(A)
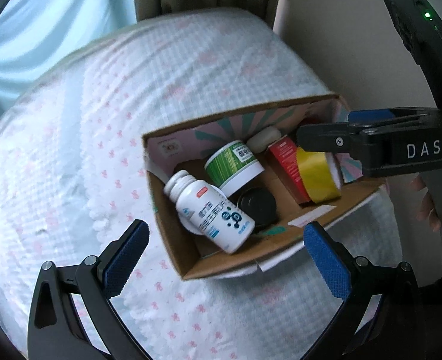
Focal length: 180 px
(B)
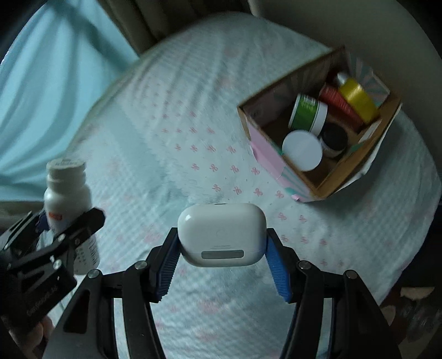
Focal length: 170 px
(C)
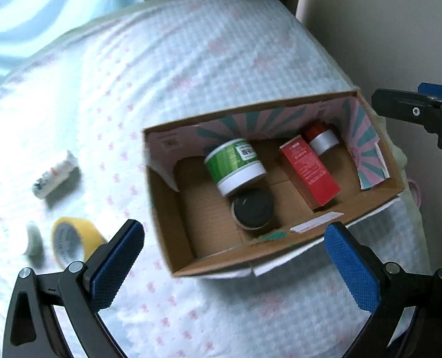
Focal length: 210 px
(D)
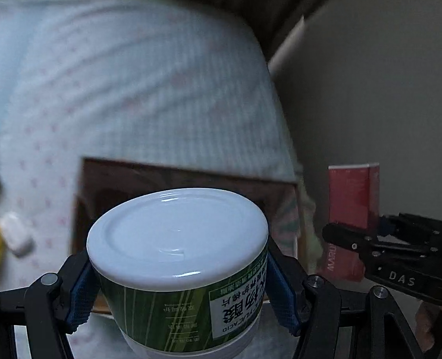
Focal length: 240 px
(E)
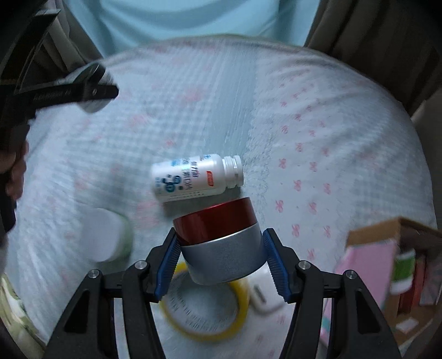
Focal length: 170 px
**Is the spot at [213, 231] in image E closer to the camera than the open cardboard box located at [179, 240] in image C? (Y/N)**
Y

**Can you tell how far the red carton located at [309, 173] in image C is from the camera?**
approximately 262 mm

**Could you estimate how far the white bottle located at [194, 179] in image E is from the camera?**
approximately 180 mm

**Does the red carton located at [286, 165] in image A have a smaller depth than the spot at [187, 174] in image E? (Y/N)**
N

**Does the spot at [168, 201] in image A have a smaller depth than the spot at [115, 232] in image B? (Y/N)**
Y

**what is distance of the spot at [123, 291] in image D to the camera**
approximately 67 mm

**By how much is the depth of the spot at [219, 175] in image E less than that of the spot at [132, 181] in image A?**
87 mm

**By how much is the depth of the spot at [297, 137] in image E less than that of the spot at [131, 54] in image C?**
167 mm

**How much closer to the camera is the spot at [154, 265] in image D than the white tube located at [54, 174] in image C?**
211 mm

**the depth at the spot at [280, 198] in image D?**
approximately 359 mm

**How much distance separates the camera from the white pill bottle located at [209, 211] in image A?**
approximately 190 mm

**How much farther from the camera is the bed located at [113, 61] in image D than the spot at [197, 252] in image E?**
300 mm

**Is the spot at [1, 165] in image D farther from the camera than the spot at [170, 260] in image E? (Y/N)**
Y

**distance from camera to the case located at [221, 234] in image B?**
approximately 98 mm

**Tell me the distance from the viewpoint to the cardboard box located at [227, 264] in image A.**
approximately 161 mm

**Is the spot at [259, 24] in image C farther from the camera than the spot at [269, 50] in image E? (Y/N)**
Y

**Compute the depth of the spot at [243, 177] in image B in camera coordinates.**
approximately 301 mm

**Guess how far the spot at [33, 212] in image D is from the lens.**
approximately 252 mm

